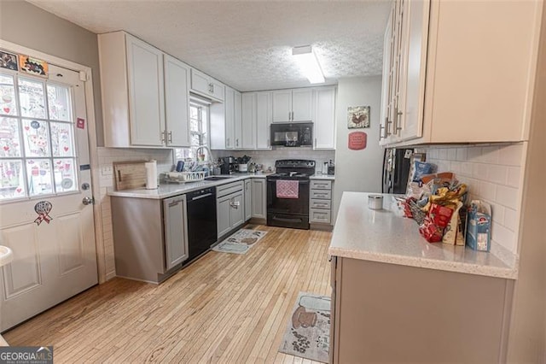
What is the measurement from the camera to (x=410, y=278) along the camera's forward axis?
111cm

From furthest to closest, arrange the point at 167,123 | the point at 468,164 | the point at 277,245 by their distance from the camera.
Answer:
1. the point at 277,245
2. the point at 167,123
3. the point at 468,164

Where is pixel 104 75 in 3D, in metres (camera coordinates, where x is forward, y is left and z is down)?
(2.55, 1.63, -1.03)

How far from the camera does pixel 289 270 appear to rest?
295 cm

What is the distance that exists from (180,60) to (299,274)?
2874 millimetres

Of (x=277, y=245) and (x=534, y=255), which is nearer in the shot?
(x=534, y=255)

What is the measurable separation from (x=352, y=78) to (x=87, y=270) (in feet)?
13.3

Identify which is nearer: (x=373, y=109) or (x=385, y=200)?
(x=385, y=200)

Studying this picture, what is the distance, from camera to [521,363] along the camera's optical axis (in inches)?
40.3

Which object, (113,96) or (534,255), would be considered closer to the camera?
(534,255)

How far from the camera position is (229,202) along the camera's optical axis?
12.8 feet

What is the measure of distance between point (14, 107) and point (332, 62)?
3.10m

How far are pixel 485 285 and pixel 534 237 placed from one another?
0.80 feet

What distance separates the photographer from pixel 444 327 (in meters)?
1.09

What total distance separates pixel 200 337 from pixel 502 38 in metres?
2.32

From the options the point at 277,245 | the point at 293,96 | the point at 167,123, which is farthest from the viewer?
the point at 293,96

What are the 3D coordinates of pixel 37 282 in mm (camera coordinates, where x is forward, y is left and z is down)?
(2111, 1884, 804)

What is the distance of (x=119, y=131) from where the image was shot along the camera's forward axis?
101 inches

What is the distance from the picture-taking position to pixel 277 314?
2.16 meters

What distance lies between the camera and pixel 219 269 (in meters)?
2.97

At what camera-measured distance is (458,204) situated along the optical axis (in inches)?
46.6

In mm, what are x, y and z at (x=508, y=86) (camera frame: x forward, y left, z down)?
(954, -851, -344)

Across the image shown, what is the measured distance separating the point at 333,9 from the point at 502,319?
2183 millimetres
